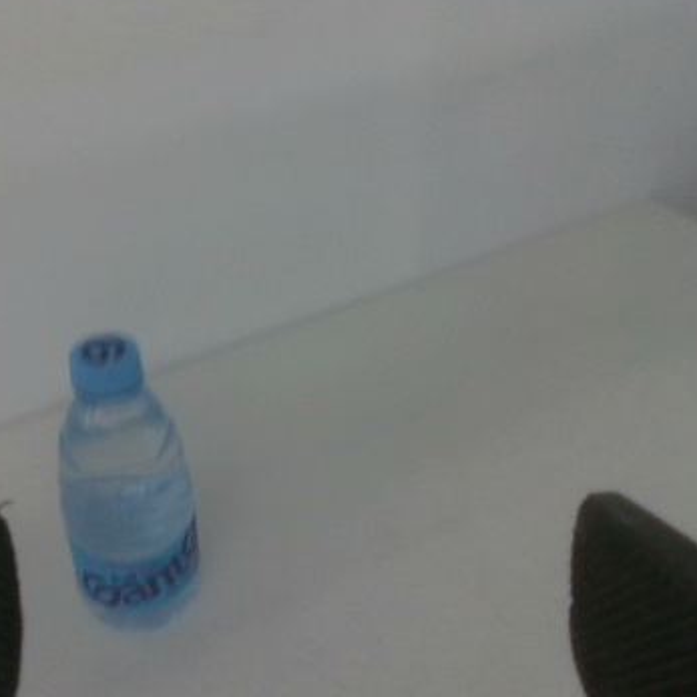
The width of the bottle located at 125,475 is 6.1 cm.
